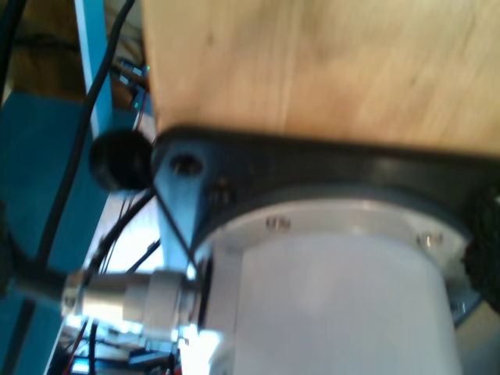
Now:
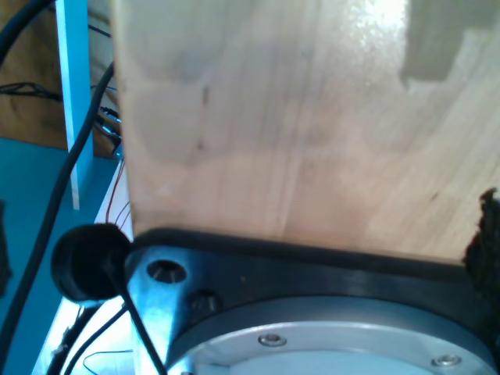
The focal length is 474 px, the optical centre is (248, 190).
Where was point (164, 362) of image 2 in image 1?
[189, 247]
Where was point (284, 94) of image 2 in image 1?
out of view
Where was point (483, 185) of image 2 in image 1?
[454, 65]
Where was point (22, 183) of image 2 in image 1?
[46, 136]
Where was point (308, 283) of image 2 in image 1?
[308, 169]
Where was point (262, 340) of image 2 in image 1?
[270, 223]
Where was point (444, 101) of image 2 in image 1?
out of view
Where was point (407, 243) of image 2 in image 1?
[393, 128]
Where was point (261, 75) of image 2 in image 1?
out of view
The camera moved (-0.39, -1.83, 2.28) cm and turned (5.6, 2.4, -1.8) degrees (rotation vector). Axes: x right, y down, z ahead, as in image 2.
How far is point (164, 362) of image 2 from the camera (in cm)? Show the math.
In image 1: (189, 247)
Lens distortion: small
Corrected for the turn = (189, 247) rotated by (-5.6, -2.4, 1.8) degrees = (165, 293)
Shift in y = 293 - 362 = -69 px
Pixels from centre = 293 - 190 = 103 px
Depth = (focal length × move down - pixels from centre × move ahead) / shift = (474 × (-1.83) - 103 × 2.28) / (-69) = (-867.42 - 234.84) / (-69) = -1102.26 / (-69) = 16.0 cm
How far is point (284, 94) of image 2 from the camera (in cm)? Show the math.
In image 1: out of view, so can't triangulate
Estimated depth ≈ 10.2 cm
